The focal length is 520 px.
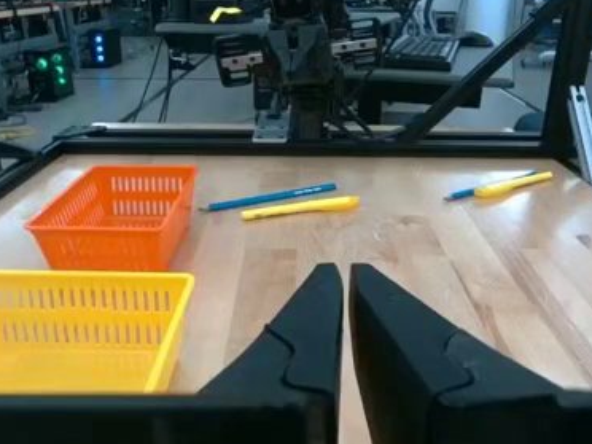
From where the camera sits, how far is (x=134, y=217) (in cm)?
54.6

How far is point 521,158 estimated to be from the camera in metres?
0.741

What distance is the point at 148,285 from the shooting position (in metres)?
0.359

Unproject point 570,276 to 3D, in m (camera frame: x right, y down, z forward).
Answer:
(0.240, 0.047, 0.448)

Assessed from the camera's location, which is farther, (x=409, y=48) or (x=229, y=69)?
(x=409, y=48)

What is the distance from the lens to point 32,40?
14.496 feet

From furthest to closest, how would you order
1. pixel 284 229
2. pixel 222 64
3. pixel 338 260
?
pixel 222 64 → pixel 284 229 → pixel 338 260

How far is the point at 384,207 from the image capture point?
1.902 feet

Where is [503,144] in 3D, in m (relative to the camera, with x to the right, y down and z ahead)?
(0.306, -0.115, 0.750)

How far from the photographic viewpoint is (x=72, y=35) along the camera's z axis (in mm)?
4951

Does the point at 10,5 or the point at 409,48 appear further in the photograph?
the point at 10,5

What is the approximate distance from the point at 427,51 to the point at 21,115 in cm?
397.3

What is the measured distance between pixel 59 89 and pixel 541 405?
526.0 cm

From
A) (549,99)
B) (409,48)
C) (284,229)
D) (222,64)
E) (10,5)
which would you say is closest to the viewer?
(284,229)

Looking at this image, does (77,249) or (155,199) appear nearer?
(77,249)

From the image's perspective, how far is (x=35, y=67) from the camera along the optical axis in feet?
14.484

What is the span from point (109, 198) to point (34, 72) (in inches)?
180.87

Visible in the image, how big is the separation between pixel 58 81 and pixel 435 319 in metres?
5.126

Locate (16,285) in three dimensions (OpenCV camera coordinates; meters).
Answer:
(-0.189, 0.043, 0.349)

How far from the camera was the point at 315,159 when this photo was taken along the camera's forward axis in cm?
73.1

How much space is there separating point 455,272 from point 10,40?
508.8 cm

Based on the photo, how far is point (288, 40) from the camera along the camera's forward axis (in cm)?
53.9

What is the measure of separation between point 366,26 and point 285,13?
0.089m
